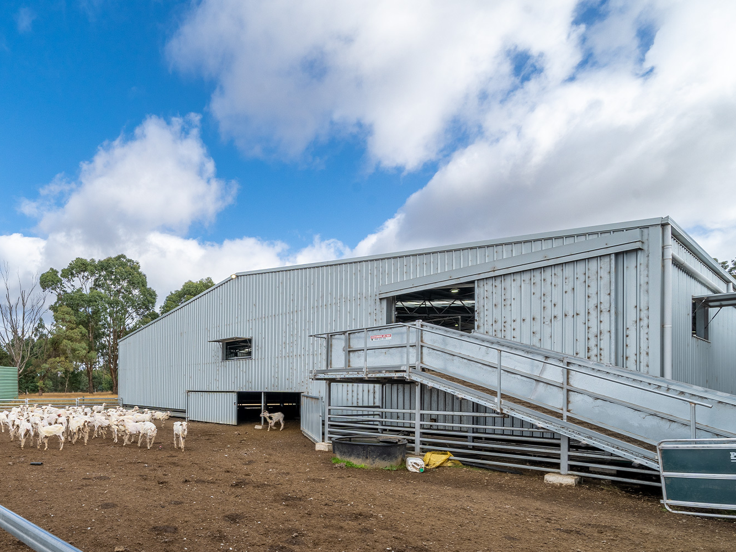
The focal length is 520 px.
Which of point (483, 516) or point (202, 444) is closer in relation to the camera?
point (483, 516)

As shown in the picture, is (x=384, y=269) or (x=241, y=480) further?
(x=384, y=269)

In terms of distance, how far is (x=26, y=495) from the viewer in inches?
361

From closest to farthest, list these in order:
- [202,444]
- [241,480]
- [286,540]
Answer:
[286,540]
[241,480]
[202,444]

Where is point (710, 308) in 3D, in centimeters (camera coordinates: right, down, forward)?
(1131, 109, 1669)

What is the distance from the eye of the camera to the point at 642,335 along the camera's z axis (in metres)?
11.8

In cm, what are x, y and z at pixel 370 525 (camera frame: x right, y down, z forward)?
(4, 364, 749)

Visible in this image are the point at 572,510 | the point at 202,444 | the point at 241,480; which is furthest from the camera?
the point at 202,444

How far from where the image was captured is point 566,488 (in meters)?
10.2

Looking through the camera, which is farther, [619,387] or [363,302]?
[363,302]

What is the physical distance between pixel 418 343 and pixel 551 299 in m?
3.67

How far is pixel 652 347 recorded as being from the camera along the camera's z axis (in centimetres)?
1160

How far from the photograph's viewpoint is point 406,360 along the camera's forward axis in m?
12.7

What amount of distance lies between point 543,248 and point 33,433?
18.4 m

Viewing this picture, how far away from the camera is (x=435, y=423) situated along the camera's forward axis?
13549 millimetres

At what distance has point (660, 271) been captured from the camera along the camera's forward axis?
11760 millimetres

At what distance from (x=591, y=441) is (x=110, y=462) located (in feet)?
36.8

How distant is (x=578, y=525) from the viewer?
24.9ft

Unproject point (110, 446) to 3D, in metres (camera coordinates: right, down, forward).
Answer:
(-7.87, 5.23, 15.97)

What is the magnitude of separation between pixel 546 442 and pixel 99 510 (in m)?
9.65

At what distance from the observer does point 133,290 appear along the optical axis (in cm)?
6354

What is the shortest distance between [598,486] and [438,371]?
13.6ft

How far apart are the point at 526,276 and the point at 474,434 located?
14.3 ft
